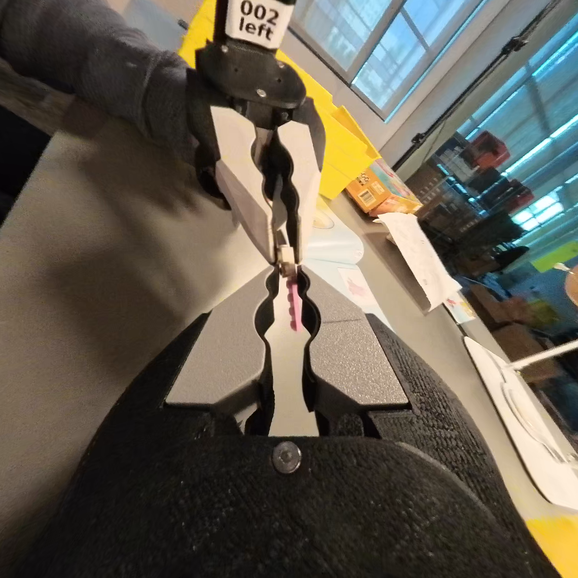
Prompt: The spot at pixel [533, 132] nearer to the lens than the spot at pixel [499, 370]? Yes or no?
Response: No.

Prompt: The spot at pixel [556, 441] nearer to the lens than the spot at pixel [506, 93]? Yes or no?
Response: Yes.

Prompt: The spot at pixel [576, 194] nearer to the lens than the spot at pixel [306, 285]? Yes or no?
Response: No.

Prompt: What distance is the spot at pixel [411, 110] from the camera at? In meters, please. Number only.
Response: 3.03

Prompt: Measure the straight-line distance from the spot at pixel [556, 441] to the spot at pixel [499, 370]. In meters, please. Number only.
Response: 0.13

